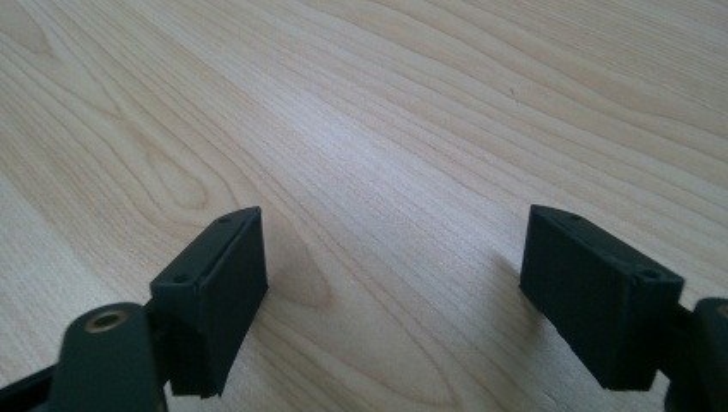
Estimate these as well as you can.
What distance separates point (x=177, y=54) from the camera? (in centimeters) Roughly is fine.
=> Around 15 centimeters.
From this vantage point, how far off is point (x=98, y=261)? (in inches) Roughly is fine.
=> 4 inches.
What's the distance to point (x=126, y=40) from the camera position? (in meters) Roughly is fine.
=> 0.16 meters or so.
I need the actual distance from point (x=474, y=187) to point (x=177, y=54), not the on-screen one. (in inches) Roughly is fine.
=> Around 5 inches.
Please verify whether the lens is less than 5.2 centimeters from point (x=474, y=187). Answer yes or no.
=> no
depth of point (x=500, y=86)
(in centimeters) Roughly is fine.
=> Looks like 14 centimeters.
